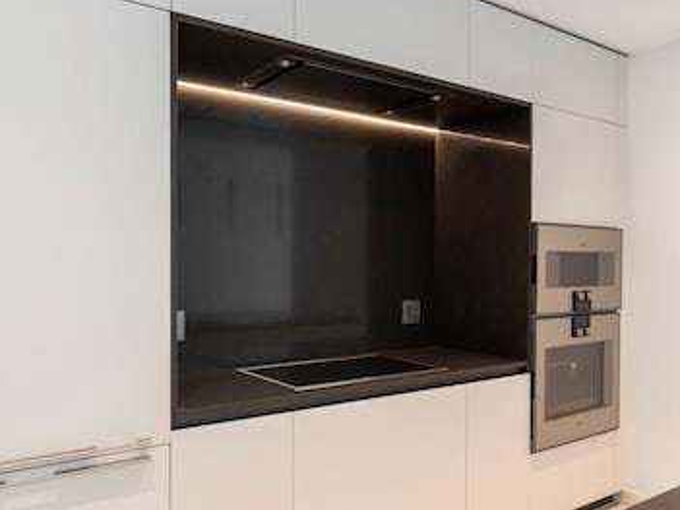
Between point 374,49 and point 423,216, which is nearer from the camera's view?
point 374,49

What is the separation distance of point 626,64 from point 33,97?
117 inches

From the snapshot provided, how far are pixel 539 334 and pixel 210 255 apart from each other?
1520 millimetres

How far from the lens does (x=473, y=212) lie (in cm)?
301

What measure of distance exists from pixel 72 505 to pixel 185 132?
4.60 ft

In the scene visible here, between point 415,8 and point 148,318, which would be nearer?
point 148,318

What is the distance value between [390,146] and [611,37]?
1228mm

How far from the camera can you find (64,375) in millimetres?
1573

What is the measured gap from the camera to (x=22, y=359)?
4.97ft

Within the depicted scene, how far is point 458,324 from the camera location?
3076 mm

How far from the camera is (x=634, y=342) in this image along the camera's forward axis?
3.18m

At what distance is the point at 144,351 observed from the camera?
170cm

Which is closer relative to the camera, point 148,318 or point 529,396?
point 148,318

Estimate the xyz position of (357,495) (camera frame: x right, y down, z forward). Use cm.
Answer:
(6, 87, 212)

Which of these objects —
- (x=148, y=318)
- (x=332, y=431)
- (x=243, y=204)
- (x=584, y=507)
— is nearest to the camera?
(x=148, y=318)

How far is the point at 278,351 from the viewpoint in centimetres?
264

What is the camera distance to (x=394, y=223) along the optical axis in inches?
120

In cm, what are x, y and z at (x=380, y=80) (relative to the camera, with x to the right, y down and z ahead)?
(15, -66, 229)

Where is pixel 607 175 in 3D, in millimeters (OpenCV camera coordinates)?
(1398, -413, 3131)

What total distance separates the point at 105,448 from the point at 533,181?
2.11 meters

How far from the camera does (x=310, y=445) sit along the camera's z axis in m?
2.00

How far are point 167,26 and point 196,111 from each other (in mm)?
645

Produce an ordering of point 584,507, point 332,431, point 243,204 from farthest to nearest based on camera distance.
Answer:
point 584,507 > point 243,204 > point 332,431
